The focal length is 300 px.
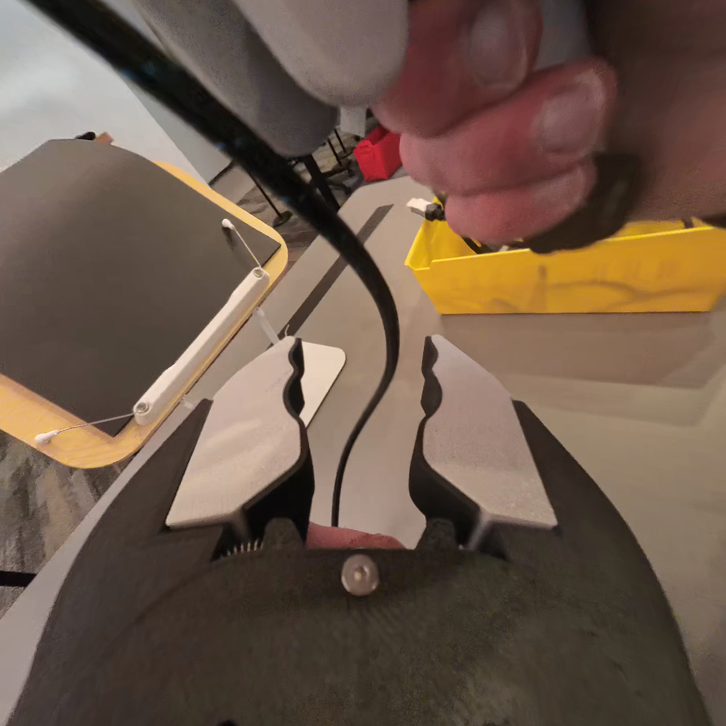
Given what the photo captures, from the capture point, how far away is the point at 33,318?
0.311m

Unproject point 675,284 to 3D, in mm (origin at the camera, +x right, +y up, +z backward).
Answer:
(276, 70, -269)

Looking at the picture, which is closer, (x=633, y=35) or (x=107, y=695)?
(x=107, y=695)

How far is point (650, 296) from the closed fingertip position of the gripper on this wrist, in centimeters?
31.2

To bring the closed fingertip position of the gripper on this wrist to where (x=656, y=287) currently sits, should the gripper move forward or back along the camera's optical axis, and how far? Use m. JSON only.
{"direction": "forward", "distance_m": 0.136}

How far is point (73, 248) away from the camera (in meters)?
0.345

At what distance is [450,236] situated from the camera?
451mm

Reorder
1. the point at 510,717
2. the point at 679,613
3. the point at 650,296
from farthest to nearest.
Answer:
the point at 650,296, the point at 679,613, the point at 510,717

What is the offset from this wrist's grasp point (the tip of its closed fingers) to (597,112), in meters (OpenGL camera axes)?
(0.046, 0.039, 0.083)

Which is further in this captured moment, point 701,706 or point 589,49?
point 589,49

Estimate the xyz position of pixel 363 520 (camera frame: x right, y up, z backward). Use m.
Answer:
(0.001, -0.164, -0.317)

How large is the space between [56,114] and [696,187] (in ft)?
16.472

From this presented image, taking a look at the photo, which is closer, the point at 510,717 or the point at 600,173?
the point at 510,717

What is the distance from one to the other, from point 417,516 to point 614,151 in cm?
29.8

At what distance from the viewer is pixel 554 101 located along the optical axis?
60 mm

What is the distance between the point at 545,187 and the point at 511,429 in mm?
61

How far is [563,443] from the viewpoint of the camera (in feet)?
0.906

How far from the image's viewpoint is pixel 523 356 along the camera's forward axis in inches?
13.50

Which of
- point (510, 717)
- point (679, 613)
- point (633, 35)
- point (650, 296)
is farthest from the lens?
point (650, 296)

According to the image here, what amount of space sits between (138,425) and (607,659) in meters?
0.374

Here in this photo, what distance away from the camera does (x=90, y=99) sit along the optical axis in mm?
3246

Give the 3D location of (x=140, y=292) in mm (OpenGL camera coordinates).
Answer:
(-249, 79, -341)

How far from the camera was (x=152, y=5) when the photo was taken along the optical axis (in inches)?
2.04

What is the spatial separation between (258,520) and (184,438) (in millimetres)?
31

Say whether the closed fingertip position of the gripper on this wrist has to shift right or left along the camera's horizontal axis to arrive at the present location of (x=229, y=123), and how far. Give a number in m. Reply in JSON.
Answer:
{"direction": "left", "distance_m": 0.024}

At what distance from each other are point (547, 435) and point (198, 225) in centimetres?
44.0

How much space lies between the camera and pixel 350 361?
18.36 inches
